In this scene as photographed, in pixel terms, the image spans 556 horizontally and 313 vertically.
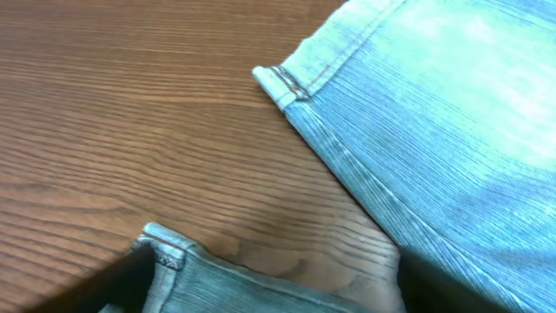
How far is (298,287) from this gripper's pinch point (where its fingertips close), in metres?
0.067

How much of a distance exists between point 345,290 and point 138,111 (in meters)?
0.190

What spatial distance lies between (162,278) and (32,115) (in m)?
0.189

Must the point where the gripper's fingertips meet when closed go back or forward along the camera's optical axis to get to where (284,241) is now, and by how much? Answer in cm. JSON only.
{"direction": "forward", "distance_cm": 6.6}

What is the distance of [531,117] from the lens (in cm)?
16.5

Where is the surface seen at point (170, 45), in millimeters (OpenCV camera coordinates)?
(-92, -95, 239)

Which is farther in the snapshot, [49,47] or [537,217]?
[49,47]

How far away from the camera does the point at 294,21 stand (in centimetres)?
22.6

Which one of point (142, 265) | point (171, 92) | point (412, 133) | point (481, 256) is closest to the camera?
point (142, 265)

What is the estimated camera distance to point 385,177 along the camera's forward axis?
166 mm

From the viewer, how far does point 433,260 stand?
14.3 cm

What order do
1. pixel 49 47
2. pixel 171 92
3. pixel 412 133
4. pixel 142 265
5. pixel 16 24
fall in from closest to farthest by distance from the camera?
pixel 142 265
pixel 412 133
pixel 171 92
pixel 49 47
pixel 16 24

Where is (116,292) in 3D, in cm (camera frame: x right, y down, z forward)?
(-4.3, 3.6, 7.4)

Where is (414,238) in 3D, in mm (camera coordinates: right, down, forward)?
(72, 43, 149)

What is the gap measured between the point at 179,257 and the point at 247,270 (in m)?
0.041

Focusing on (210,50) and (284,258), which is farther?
(210,50)

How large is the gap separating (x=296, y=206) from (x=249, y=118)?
70 millimetres

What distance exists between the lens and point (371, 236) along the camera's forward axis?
0.506 feet

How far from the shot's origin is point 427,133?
0.564ft

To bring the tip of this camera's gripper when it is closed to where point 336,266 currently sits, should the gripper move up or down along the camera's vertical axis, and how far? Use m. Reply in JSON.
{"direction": "down", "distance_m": 0.025}

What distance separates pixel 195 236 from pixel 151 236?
0.028 meters

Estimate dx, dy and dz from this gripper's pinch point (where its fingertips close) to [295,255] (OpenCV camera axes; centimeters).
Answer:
(1.0, 2.1, 6.2)

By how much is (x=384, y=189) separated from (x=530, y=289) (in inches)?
3.14

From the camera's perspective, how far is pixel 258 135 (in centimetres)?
19.1

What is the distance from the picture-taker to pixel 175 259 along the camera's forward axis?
0.537 feet

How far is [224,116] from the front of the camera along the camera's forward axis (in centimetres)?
20.1

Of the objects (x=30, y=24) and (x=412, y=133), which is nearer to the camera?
(x=412, y=133)
